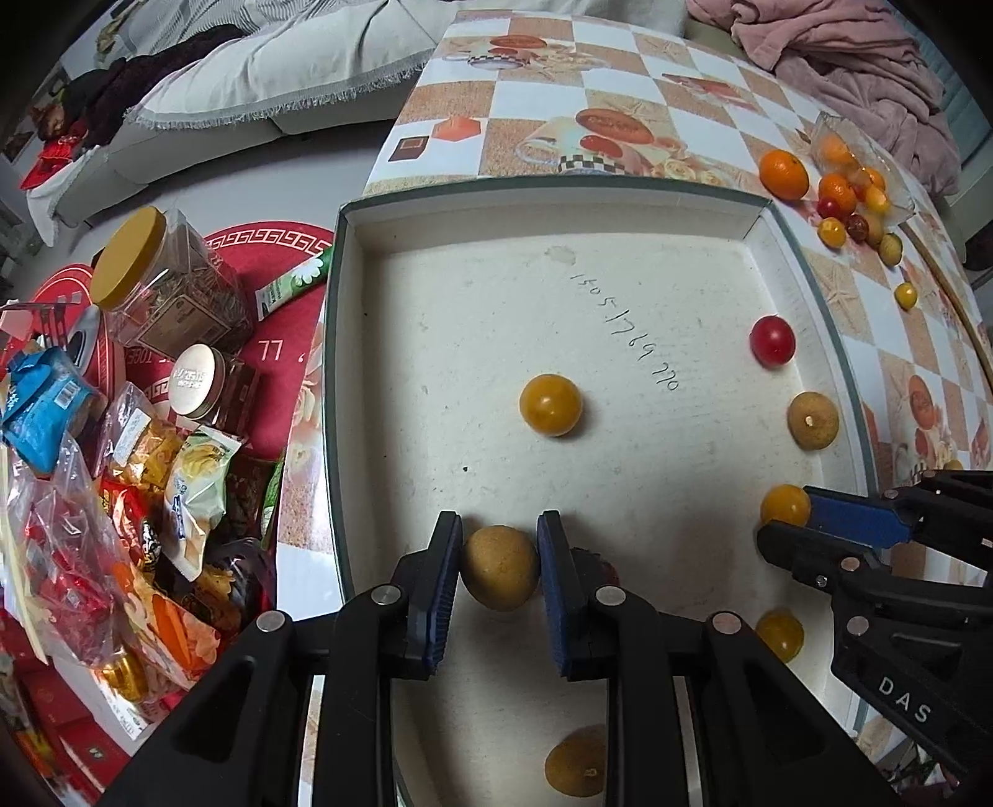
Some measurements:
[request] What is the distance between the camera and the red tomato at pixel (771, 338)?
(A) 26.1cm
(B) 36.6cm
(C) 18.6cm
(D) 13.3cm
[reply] D
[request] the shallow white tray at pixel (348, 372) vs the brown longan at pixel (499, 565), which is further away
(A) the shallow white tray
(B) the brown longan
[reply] A
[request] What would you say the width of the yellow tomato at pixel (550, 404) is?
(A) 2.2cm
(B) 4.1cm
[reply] A
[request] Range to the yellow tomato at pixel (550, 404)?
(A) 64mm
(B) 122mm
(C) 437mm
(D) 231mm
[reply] B
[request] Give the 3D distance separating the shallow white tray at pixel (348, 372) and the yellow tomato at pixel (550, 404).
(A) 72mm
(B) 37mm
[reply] A
